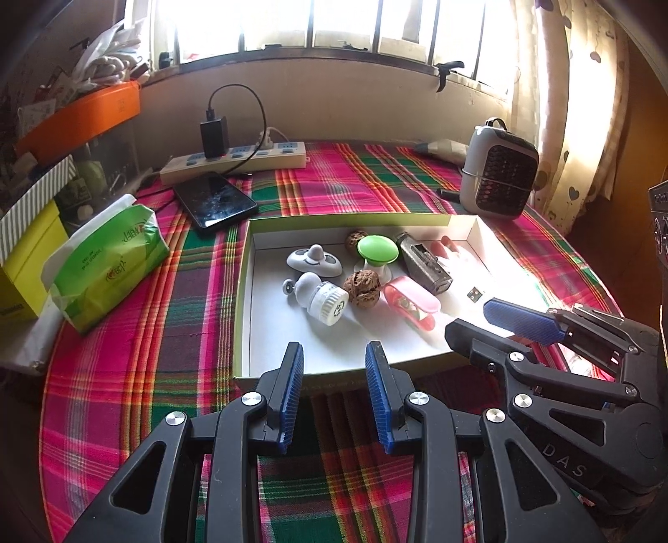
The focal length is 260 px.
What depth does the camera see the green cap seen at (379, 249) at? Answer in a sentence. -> The depth is 203 millimetres.
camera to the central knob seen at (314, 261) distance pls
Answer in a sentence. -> I'd say 200 millimetres.
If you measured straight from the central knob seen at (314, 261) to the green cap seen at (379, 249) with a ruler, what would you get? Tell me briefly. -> About 53 millimetres apart.
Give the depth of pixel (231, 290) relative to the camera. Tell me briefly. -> 205 millimetres.
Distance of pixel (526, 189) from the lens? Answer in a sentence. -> Its depth is about 276 millimetres.
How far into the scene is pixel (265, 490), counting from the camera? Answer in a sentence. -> It's about 108 millimetres away.
